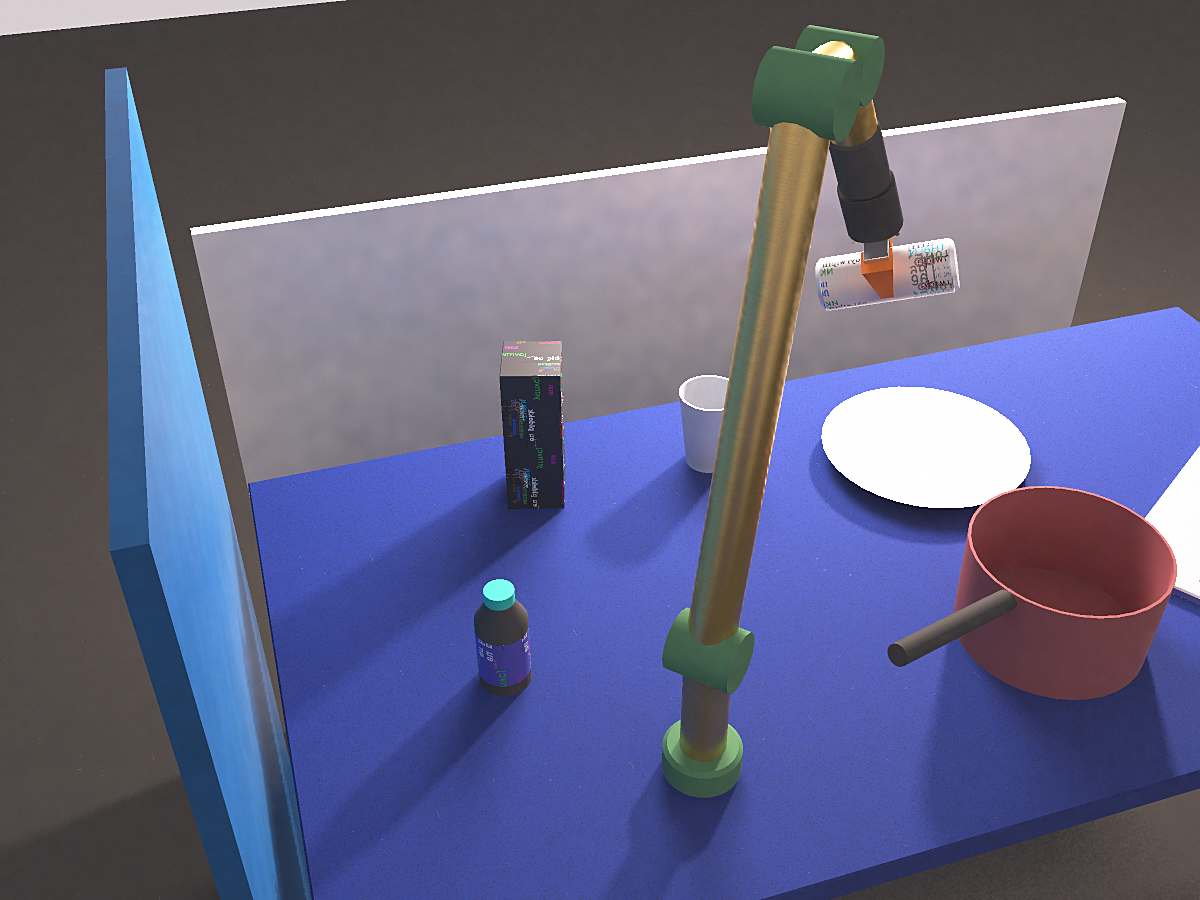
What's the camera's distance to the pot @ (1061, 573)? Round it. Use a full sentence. The pot @ (1061, 573) appears at a camera distance of 5 feet.
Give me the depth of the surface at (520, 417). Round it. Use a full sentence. The range from the camera to the surface at (520, 417) is 5 feet.
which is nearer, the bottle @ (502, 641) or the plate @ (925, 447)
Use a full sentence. For the bottle @ (502, 641) versus the plate @ (925, 447), closer to the camera is the bottle.
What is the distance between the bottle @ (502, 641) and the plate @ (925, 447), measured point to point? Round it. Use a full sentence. The distance from the bottle @ (502, 641) to the plate @ (925, 447) is 2 feet.
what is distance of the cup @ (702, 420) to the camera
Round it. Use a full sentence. The cup @ (702, 420) appears at a camera distance of 5 feet.
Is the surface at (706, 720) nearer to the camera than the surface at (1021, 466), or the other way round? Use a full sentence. From the camera's viewpoint, the closer of the surface at (1021, 466) and the surface at (706, 720) is the surface at (706, 720).
